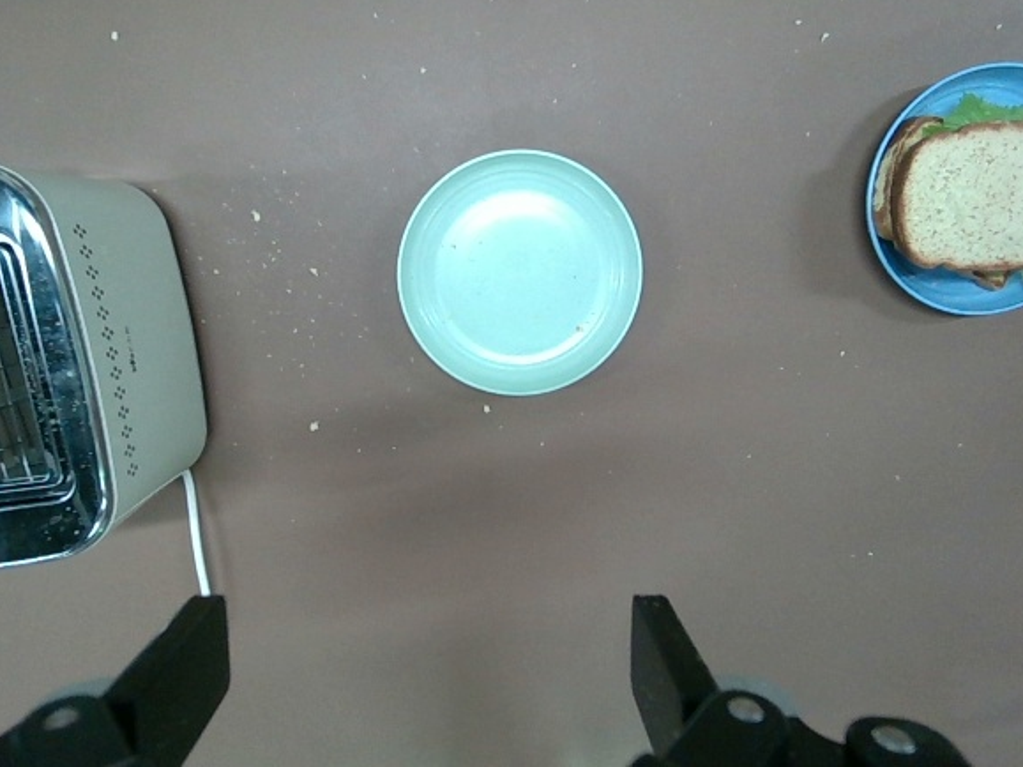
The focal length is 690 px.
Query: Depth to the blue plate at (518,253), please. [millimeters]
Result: 568 millimeters
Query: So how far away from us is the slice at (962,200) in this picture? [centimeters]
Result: 51.3 centimeters
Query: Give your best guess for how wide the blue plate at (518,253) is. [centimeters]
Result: 19.8 centimeters
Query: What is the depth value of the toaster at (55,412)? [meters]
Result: 0.408 meters
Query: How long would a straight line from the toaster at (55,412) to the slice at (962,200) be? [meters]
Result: 0.646 meters
